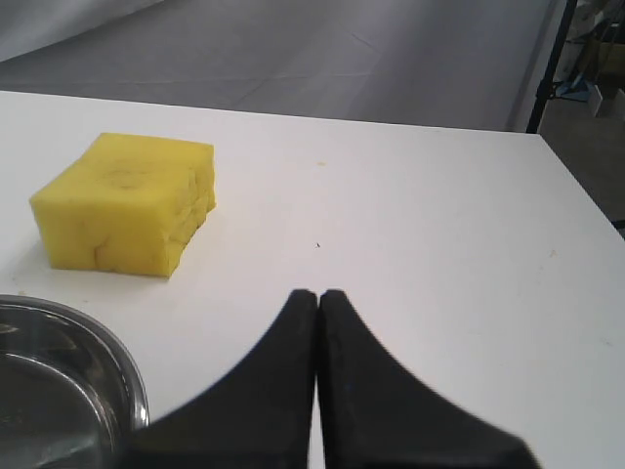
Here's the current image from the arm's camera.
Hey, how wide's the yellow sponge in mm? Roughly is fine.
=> Approximately 146 mm.
